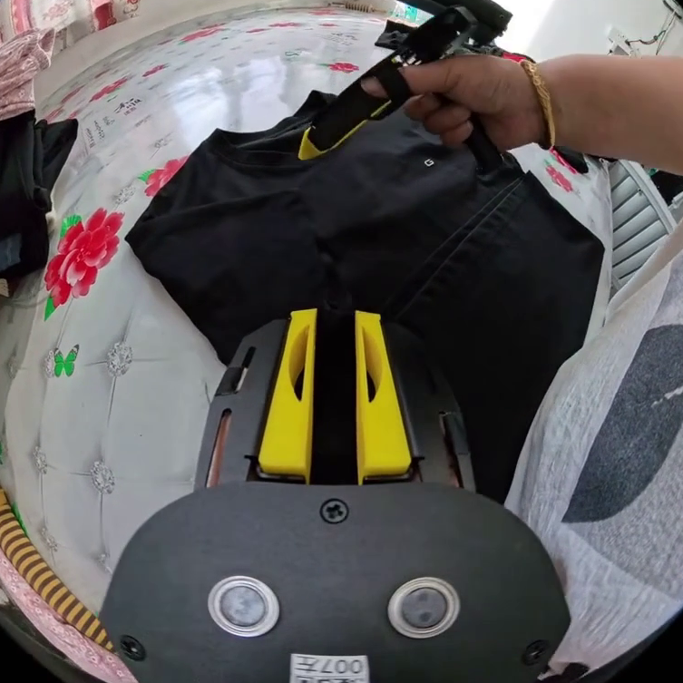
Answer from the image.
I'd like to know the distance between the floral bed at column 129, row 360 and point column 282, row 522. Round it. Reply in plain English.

approx 0.27 m

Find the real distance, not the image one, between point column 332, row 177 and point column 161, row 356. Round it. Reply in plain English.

Best guess: 0.29 m.

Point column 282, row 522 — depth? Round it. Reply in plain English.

Point column 282, row 522 sits about 0.05 m away.

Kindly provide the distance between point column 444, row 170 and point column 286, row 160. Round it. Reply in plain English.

~0.23 m

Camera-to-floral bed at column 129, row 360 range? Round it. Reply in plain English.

0.21 m from the camera.

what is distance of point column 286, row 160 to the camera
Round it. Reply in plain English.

Roughly 0.28 m from the viewpoint.

